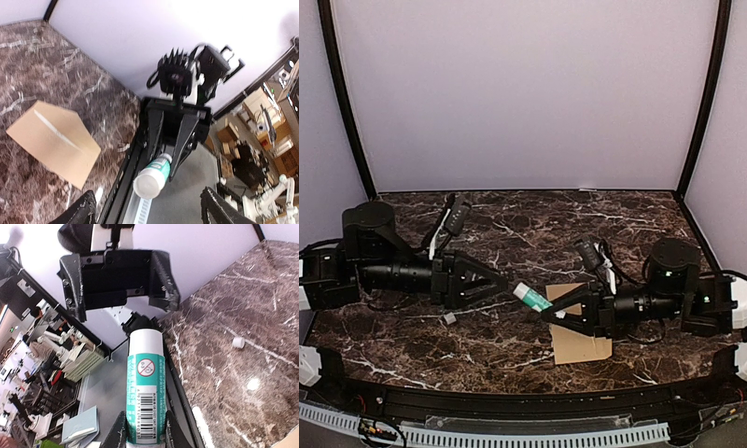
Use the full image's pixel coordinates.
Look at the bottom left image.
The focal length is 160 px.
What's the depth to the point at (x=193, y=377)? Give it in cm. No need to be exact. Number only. 38
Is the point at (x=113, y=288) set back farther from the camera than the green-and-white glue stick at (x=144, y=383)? yes
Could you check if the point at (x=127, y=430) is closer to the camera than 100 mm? yes
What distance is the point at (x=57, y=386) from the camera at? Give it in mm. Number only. 3037
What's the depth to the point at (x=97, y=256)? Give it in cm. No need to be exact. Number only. 16
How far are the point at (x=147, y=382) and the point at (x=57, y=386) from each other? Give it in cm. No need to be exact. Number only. 368
